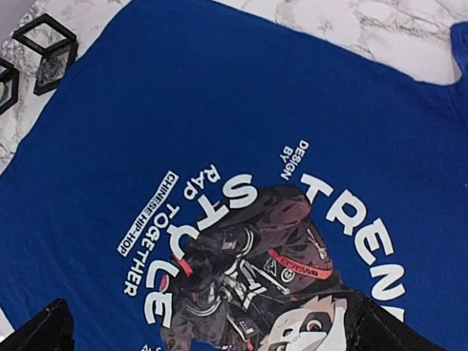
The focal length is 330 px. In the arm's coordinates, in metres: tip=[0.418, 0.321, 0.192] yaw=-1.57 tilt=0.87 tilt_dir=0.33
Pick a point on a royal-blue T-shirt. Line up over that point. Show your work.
Royal-blue T-shirt: at (223, 168)
Spot straight below the gripper: (282, 289)
Error right in the image ≈ -0.044 m
Error up in the image ≈ 0.106 m
Image right, in the arm's axes = (cos(yaw), sin(yaw)) = (cos(-1.57), sin(-1.57)) = (0.001, -1.000)
Image up, in the arm's axes = (-sin(yaw), cos(yaw)) = (1.000, 0.001)
Move = error right × image right + error up × image up = -0.044 × (0.001, -1.000) + 0.106 × (1.000, 0.001) = (0.106, 0.044) m
Goal = tip + move = (0.418, 0.321) + (0.106, 0.044) = (0.524, 0.365) m
Distance to move = √(0.106² + 0.044²) = 0.115 m
Lined up to begin with (within 0.02 m)? 0.115 ≥ 0.02, so no
